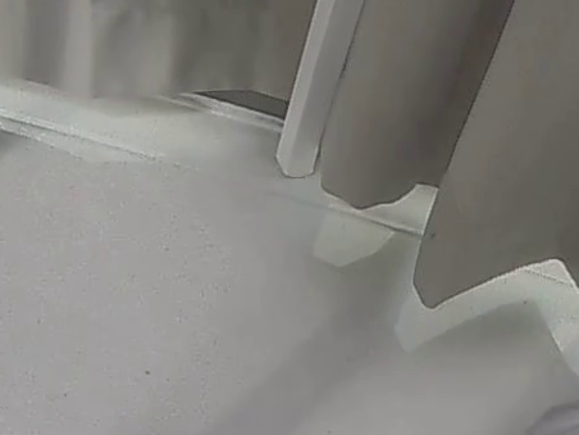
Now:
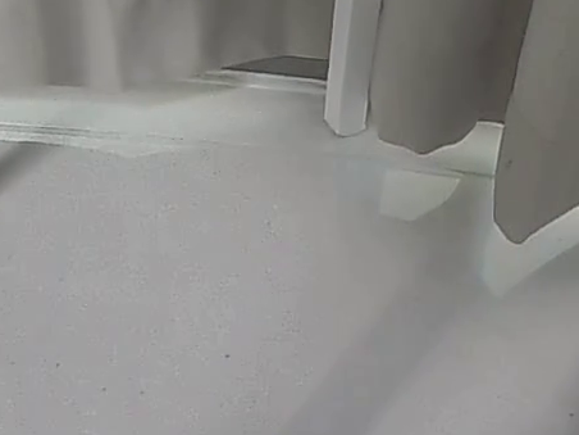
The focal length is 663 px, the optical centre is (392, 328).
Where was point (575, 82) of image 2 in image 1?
[504, 171]
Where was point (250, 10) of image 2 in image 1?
[224, 45]
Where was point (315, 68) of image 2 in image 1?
[276, 107]
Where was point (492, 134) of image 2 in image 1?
[427, 198]
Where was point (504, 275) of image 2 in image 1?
[415, 332]
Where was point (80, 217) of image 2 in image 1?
[31, 215]
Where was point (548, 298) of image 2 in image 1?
[452, 360]
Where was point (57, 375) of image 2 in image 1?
out of view
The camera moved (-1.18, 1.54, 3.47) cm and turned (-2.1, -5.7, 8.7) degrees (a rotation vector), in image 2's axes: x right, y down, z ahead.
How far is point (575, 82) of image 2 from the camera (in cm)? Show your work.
Same point in image 1: (504, 171)
Lens distortion: too large to triangulate
Estimated depth: about 36.1 cm
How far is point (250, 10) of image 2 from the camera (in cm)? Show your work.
Same point in image 1: (224, 45)
Lens distortion: too large to triangulate
Estimated depth: about 47.3 cm
